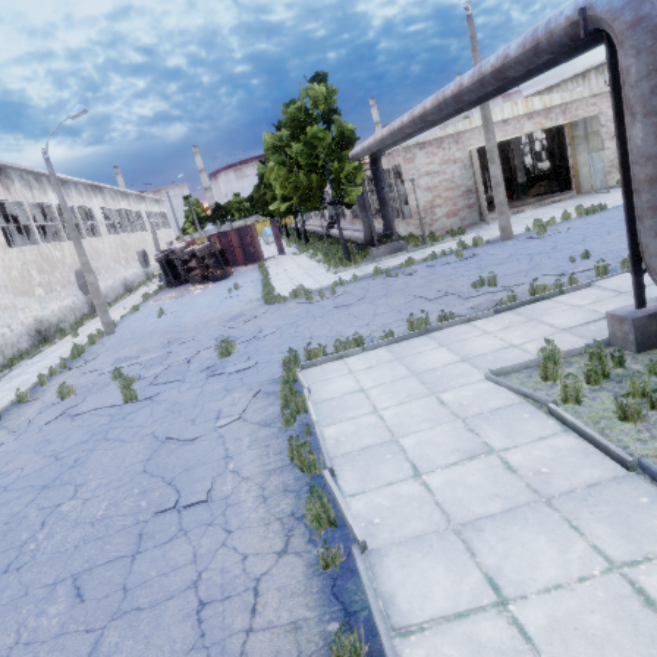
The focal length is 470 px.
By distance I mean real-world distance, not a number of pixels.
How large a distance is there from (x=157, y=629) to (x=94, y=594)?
119 cm

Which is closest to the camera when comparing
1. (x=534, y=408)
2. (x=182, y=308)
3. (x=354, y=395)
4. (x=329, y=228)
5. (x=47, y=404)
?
(x=534, y=408)

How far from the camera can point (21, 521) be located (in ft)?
23.7

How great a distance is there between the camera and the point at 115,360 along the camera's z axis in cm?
1614

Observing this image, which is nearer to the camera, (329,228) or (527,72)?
(527,72)

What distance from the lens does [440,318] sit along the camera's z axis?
11.5m

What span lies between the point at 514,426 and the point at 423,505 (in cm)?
195

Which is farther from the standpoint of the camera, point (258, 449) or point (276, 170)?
point (276, 170)

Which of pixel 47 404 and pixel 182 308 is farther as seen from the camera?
pixel 182 308

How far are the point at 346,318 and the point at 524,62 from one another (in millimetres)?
7779

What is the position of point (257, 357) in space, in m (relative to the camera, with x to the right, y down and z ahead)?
(-1.96, 0.75, 12.61)

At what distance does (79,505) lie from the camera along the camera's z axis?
7273 mm

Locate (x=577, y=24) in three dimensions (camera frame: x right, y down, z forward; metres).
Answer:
(3.58, -4.42, 6.94)

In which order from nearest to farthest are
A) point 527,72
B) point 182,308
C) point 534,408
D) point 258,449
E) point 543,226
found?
point 534,408, point 258,449, point 527,72, point 543,226, point 182,308

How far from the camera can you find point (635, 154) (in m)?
6.68

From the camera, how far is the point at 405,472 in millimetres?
6175

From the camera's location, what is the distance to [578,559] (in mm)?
4406

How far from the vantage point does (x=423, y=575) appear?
4.54 m

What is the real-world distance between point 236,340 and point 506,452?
10214 mm

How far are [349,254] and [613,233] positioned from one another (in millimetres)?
11644

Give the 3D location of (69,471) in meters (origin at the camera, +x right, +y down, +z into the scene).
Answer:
(-4.87, 2.67, 8.54)

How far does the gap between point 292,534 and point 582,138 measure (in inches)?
1045

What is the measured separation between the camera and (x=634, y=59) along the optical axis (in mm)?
6259
